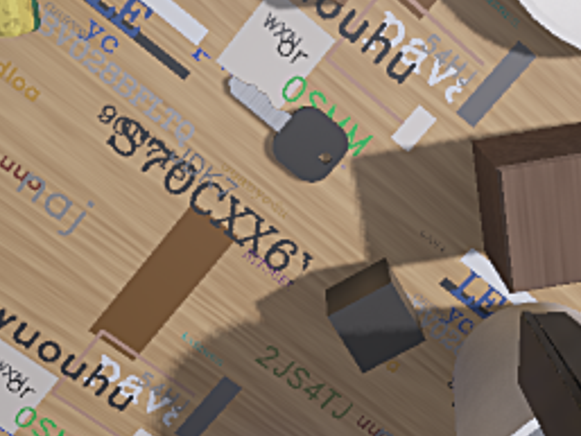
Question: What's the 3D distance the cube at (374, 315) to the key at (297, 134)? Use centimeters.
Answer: 6.8

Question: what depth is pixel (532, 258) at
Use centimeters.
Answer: 27.0

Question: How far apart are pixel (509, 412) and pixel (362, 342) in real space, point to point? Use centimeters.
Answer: 6.8

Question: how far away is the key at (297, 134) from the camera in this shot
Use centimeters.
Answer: 30.0

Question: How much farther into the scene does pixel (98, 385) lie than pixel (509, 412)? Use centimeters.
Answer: 8.9

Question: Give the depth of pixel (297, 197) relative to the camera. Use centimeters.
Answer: 31.0

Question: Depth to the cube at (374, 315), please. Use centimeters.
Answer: 29.5

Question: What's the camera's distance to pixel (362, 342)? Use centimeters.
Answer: 29.8

